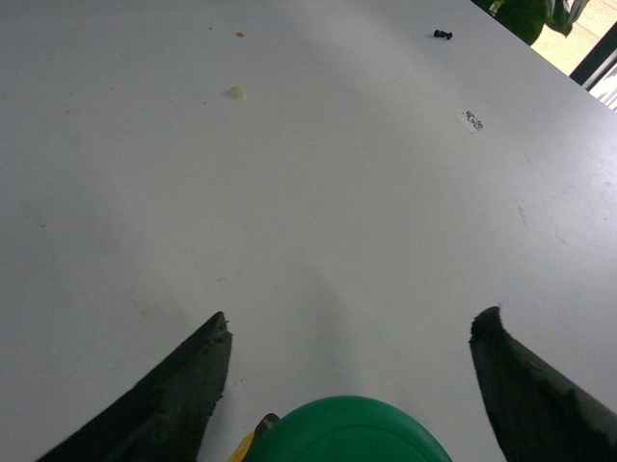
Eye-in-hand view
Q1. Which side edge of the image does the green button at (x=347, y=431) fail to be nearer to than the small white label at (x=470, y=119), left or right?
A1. right

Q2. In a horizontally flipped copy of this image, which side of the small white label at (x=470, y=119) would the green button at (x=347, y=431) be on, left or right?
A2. right

